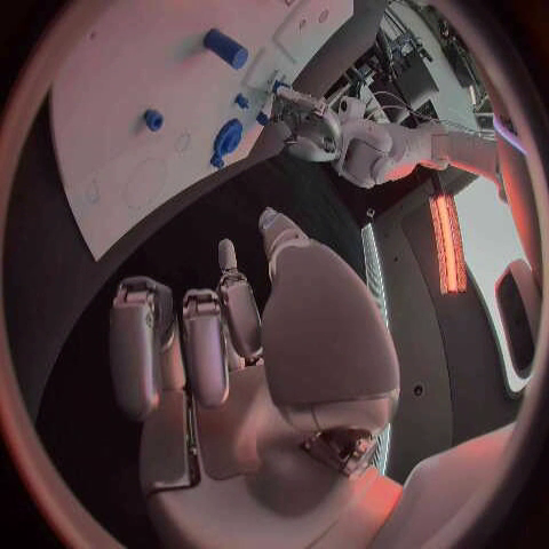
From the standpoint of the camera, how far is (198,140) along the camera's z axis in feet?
0.565

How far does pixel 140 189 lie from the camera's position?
0.134 m

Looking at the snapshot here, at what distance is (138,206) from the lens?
150 millimetres

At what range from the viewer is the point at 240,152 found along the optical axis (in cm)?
32.9

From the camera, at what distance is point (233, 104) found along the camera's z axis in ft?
0.562

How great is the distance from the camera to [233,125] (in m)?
0.200

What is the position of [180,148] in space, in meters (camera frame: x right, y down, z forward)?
(-0.116, -0.130, 0.152)

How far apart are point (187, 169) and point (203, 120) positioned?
7.2 cm

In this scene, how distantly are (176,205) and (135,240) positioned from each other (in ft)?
0.320

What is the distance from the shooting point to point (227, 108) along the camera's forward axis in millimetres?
167

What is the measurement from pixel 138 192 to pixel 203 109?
0.112 meters

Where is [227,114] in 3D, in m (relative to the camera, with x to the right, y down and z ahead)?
(-0.066, -0.192, 0.179)

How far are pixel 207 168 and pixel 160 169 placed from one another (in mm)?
121

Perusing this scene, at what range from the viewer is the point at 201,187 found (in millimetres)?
304

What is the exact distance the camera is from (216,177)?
335mm

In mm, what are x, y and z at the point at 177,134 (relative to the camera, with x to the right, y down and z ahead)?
(-108, -131, 132)

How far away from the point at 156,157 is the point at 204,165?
0.396ft

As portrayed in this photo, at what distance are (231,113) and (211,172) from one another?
0.112 meters
